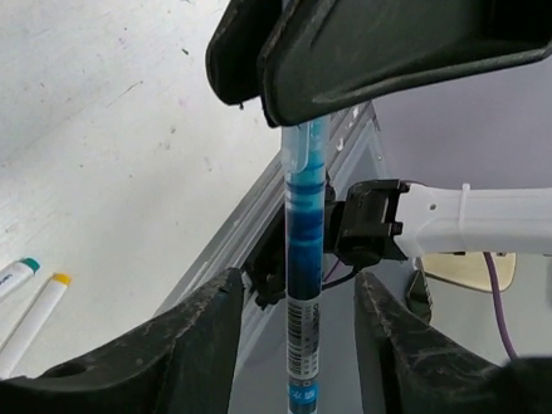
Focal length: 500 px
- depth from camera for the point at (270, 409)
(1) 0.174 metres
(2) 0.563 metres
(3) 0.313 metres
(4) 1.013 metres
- (2)
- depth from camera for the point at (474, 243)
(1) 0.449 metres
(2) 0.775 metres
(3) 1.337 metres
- (1)
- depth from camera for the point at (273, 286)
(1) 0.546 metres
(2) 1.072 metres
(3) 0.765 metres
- (1)
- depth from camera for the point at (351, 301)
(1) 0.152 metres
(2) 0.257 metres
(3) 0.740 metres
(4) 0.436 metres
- (3)
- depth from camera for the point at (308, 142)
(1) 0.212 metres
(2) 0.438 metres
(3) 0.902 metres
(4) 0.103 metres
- (4)
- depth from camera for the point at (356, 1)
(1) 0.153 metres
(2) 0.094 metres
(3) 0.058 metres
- (2)
